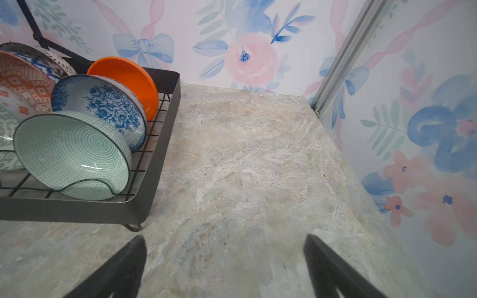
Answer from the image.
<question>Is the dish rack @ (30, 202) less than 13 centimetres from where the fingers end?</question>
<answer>no</answer>
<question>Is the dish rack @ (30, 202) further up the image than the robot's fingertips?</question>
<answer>yes</answer>
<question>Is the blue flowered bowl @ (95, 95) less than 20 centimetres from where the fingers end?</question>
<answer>no</answer>
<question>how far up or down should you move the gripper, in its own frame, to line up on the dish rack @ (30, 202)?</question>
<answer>2.8 centimetres down</answer>
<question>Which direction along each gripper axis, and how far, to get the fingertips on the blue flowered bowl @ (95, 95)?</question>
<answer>20.8 centimetres left; 4.2 centimetres up; 20.2 centimetres forward</answer>
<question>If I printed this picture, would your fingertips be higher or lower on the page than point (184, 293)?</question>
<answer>higher</answer>
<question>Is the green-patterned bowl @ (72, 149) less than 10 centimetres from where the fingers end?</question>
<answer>no</answer>
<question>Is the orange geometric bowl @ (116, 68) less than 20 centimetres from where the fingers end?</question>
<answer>no</answer>
